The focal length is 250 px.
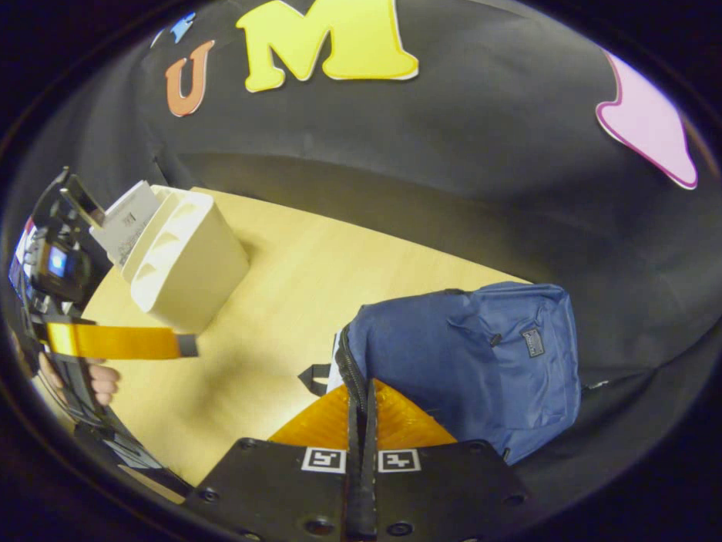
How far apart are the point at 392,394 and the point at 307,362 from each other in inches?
11.47

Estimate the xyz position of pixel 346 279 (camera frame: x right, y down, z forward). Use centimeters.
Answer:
(-2.7, 1.7, 47.0)

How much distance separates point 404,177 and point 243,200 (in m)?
0.515

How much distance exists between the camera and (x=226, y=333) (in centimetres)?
41.9

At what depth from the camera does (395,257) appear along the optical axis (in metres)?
0.493

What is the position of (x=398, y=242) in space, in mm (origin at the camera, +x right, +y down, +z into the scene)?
(77, -68, 515)

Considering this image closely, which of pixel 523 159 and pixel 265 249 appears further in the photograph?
pixel 265 249

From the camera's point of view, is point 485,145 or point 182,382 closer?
point 485,145

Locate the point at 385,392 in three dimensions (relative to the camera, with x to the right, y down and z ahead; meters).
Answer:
(0.014, 0.074, 0.122)

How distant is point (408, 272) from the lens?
470mm

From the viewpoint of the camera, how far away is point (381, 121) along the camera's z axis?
0.300 m

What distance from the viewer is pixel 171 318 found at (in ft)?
1.074

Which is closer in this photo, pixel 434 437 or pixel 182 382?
pixel 434 437

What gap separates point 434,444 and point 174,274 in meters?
0.400

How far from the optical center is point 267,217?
60.7 cm

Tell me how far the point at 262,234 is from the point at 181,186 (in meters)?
0.473

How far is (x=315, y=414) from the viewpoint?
0.321 feet

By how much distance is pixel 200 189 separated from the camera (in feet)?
2.300

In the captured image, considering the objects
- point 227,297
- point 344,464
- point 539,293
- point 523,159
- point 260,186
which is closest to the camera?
point 344,464

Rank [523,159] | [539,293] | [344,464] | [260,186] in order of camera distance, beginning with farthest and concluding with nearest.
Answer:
[260,186]
[539,293]
[523,159]
[344,464]

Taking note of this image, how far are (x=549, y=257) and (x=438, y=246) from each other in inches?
8.53

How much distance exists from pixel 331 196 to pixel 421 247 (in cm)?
21.8

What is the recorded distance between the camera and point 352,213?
1.719 feet
